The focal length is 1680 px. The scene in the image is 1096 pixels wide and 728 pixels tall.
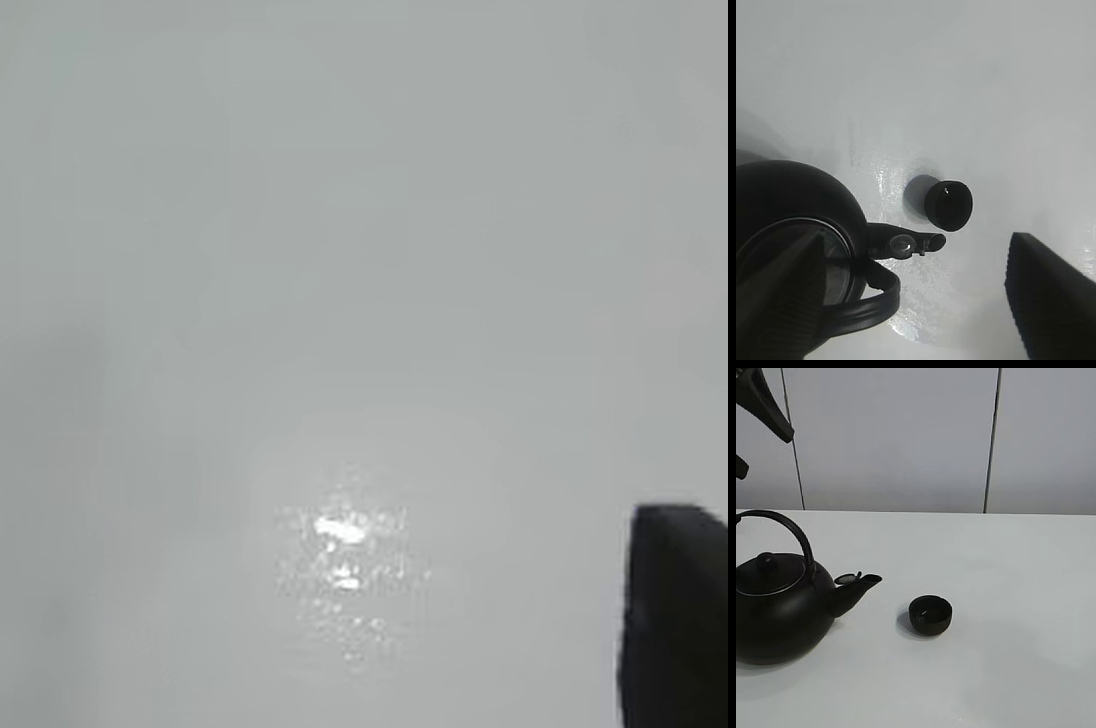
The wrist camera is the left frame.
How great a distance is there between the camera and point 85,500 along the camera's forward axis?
0.429 metres

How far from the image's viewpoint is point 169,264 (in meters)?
0.476

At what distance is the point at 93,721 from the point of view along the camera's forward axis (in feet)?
1.296

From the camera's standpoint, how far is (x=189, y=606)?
41.4 cm

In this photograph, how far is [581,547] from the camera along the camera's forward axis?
0.433 meters

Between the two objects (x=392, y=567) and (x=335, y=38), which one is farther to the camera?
(x=335, y=38)

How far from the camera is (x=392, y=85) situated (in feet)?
1.722

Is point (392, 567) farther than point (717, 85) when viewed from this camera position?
No

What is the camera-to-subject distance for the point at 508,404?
0.458m

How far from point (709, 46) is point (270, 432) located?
0.205 meters

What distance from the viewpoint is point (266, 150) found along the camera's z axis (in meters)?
0.505

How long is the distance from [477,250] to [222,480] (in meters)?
0.107

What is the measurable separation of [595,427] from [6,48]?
0.716 ft

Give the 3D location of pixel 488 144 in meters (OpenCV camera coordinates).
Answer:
(0.038, -0.067, 0.513)

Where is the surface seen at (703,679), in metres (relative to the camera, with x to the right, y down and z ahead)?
(0.022, 0.020, 0.112)

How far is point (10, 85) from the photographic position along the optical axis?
512mm

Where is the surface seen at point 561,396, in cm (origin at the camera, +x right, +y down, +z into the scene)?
(5.3, 0.9, 46.0)

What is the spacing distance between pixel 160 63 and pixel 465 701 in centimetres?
22.7

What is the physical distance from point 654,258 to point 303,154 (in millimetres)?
106

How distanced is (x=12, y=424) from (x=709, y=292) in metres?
0.198
